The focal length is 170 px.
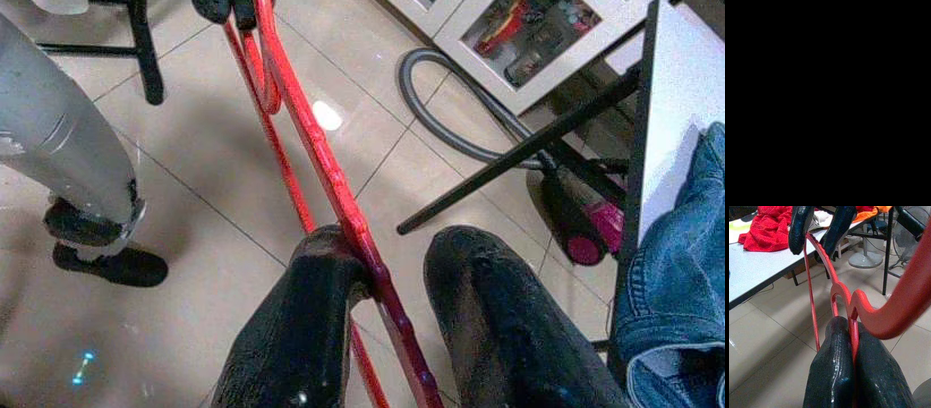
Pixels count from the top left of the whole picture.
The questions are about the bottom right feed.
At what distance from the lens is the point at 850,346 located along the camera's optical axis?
0.067 metres

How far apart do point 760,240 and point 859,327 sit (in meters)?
0.560

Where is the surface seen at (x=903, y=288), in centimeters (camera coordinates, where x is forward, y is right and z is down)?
(5.5, 2.4, -0.6)

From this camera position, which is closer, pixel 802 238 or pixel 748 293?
pixel 802 238

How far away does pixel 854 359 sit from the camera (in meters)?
0.068

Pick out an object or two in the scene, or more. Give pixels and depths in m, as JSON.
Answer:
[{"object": "hook", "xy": [909, 277], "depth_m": 0.055}]

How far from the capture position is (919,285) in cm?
5.3

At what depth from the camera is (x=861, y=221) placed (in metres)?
0.668

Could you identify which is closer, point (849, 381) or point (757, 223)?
point (849, 381)

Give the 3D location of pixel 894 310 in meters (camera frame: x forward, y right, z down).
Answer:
(0.055, 0.022, 0.001)

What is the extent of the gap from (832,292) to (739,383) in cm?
104.7

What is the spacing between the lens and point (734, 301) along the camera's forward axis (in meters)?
0.346

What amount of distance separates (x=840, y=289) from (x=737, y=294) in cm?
32.9

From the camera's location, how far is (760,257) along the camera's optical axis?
493mm

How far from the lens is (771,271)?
0.415m

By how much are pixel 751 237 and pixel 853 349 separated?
24.50 inches

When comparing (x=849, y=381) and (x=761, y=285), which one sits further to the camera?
(x=761, y=285)

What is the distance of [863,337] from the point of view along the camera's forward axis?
7.0cm
